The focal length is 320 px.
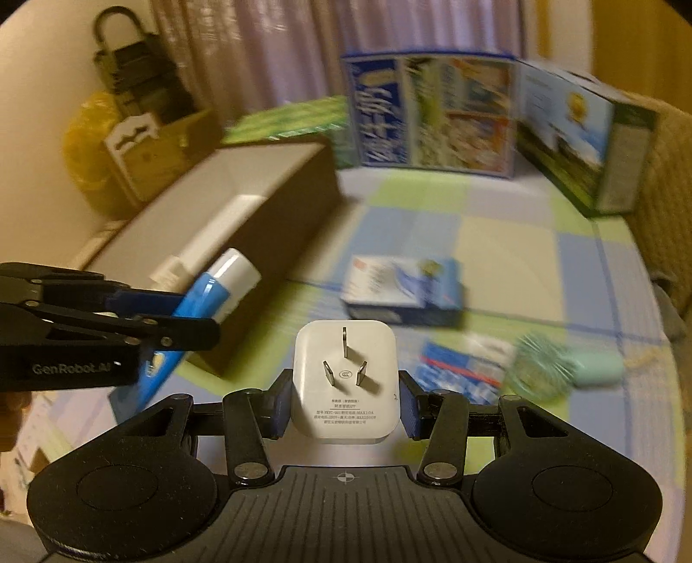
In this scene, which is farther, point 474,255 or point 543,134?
point 543,134

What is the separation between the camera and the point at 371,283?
0.338 meters

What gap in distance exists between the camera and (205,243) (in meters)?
0.516

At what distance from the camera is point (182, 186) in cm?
48.1

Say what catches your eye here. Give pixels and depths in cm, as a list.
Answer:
- white three-pin plug adapter [344, 381]: 12.9 cm

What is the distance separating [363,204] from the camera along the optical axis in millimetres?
507

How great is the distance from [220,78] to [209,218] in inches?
57.14

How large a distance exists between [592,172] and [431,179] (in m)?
0.281

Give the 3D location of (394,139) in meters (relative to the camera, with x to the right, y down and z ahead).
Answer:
(0.087, -0.284, 0.524)

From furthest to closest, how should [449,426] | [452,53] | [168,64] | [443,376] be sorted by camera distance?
[168,64]
[452,53]
[443,376]
[449,426]

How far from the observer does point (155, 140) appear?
0.999 m

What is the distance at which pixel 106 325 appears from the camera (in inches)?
4.46

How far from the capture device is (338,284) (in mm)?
401

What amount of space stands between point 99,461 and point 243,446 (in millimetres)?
35

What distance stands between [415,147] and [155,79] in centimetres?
179.1

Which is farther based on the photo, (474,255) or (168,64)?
(168,64)

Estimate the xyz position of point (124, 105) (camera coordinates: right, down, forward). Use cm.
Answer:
(-117.7, -103.2, 118.7)

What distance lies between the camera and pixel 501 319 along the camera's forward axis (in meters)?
0.324
